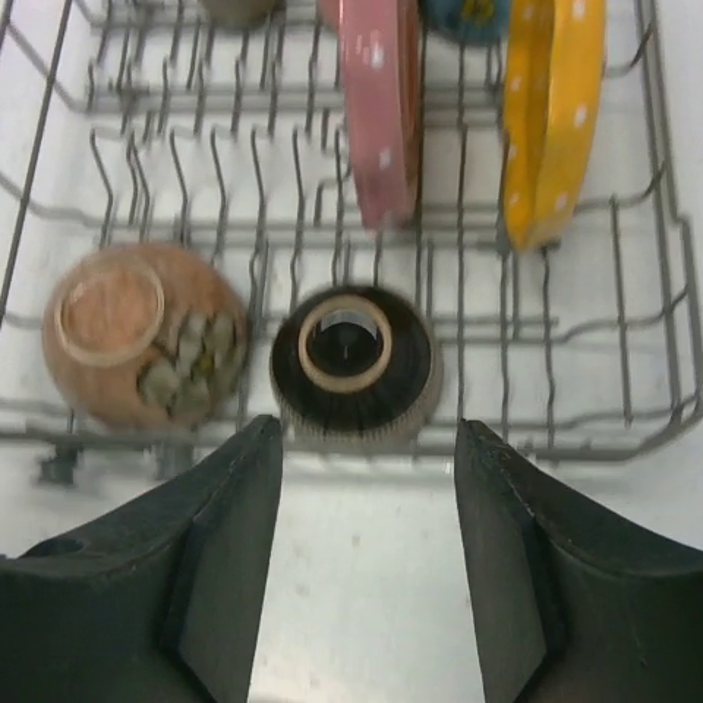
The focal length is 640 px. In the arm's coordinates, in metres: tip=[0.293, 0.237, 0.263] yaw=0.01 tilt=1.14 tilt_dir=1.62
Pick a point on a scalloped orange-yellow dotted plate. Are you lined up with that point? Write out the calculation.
Scalloped orange-yellow dotted plate: at (554, 65)
Where the gripper would land if it went straight down: (408, 490)
Gap right in the image: about 0.074 m
Gap up in the image: about 0.174 m
Image right, in the arm's axes = (cos(yaw), sin(yaw)) = (cos(0.01), sin(0.01)) = (1.000, 0.010)
Image up, in the arm's axes = (-sin(yaw), cos(yaw)) = (-0.010, 1.000)
Move = gap right * image right + gap up * image up = 0.074 * (1.000, 0.010) + 0.174 * (-0.010, 1.000) = (0.072, 0.175) m
Goal = tip + move = (0.293, 0.237) + (0.072, 0.175) = (0.365, 0.412) m
Length of the move = sqrt(0.072^2 + 0.175^2) = 0.189 m
Lined up (within 0.02 m)? 0.189 >= 0.02, so no
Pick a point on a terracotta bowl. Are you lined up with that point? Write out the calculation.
Terracotta bowl: at (144, 318)
Where the gripper would land if it went straight down: (408, 490)
Gap right in the image: about -0.149 m
Gap up in the image: about 0.093 m
Image right, in the arm's axes = (cos(yaw), sin(yaw)) = (cos(0.01), sin(0.01)) = (1.000, 0.010)
Image up, in the arm's axes = (-sin(yaw), cos(yaw)) = (-0.010, 1.000)
Move = gap right * image right + gap up * image up = -0.149 * (1.000, 0.010) + 0.093 * (-0.010, 1.000) = (-0.150, 0.092) m
Goal = tip + move = (0.293, 0.237) + (-0.150, 0.092) = (0.143, 0.329) m
Length of the move = sqrt((-0.150)^2 + 0.092^2) = 0.176 m
Lined up (within 0.02 m)? 0.176 >= 0.02, so no
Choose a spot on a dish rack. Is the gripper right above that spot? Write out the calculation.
Dish rack: at (157, 132)
Where the gripper would land if it went straight down: (408, 490)
Gap right in the image: about -0.189 m
Gap up in the image: about 0.270 m
Image right, in the arm's axes = (cos(yaw), sin(yaw)) = (cos(0.01), sin(0.01)) = (1.000, 0.010)
Image up, in the arm's axes = (-sin(yaw), cos(yaw)) = (-0.010, 1.000)
Move = gap right * image right + gap up * image up = -0.189 * (1.000, 0.010) + 0.270 * (-0.010, 1.000) = (-0.192, 0.268) m
Goal = tip + move = (0.293, 0.237) + (-0.192, 0.268) = (0.101, 0.505) m
Length of the move = sqrt((-0.192)^2 + 0.268^2) = 0.330 m
Lined up (within 0.02 m)? 0.330 >= 0.02, so no
